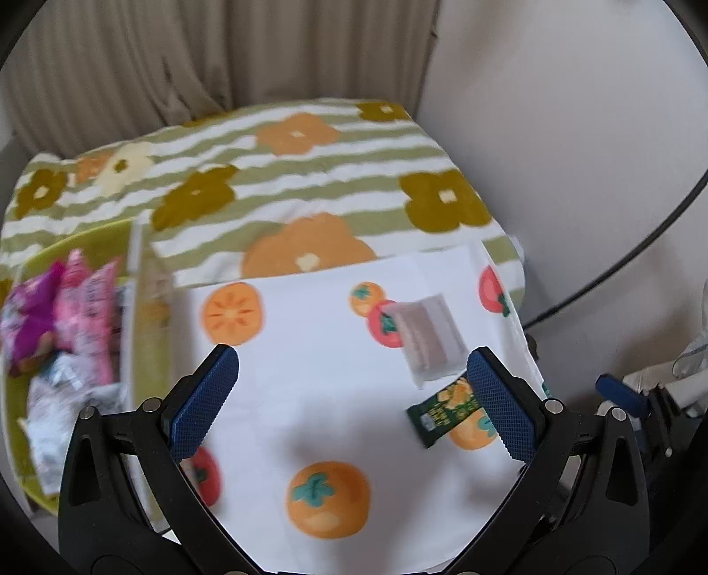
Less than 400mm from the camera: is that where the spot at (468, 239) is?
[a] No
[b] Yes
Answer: [a] No
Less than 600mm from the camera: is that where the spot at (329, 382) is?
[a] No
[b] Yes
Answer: [b] Yes
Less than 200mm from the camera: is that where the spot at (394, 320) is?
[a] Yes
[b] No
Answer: [b] No
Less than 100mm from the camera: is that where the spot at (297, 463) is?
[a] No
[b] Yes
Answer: [a] No
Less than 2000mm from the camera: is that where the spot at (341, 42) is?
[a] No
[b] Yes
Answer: [b] Yes
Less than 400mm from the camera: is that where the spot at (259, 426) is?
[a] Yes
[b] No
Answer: [a] Yes
